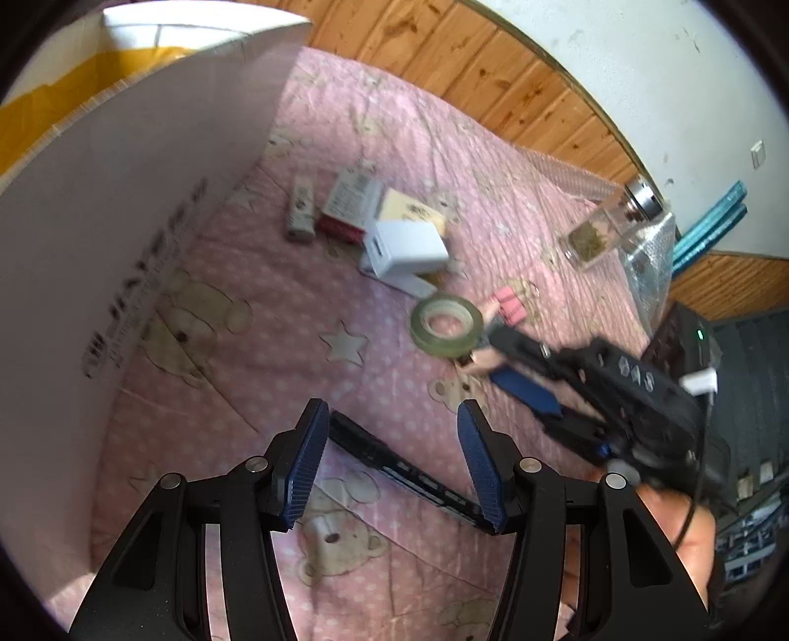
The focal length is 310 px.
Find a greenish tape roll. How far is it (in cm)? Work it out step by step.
Position in the image: (431, 341)
Opposite edges: (410, 320), (482, 332)
Apparent size = sqrt((482 - 410)^2 + (332 - 320)^2) = 73 px
True size: about 4.8 cm
Depth = focal length * true size / apparent size = 310 * 4.8 / 73 = 20.4 cm
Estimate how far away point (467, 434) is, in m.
0.104
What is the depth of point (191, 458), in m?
0.108
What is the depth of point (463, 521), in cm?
15.6
